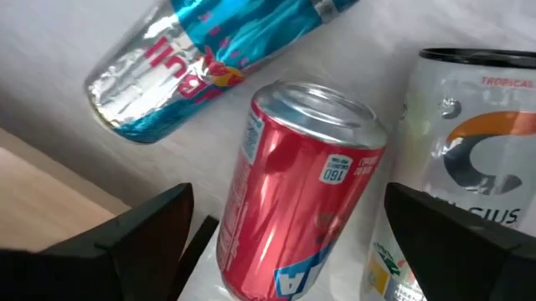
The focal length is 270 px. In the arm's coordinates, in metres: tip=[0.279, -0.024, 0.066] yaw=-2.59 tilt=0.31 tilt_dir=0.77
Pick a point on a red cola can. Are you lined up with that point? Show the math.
Red cola can: pixel (292, 201)
Spot straight below the gripper: (293, 194)
Offset right in the image ≈ -0.001 m
Offset up in the image ≈ -0.003 m
Image right, in the arm's axes = (cos(yaw), sin(yaw)) = (cos(-2.59), sin(-2.59)) = (-0.852, -0.524)
Image up, in the arm's axes = (-sin(yaw), cos(yaw)) = (0.524, -0.852)
Move = offset right · image right + offset up · image up = -0.001 · (-0.852, -0.524) + (-0.003) · (0.524, -0.852) = (-0.001, 0.003) m
Target = tip + move = (0.279, -0.024) + (-0.001, 0.003) = (0.278, -0.021) m
Distance to move = √((-0.001)² + 0.003²) = 0.003 m
Lined up (within 0.02 m)? 0.003 < 0.02, so yes
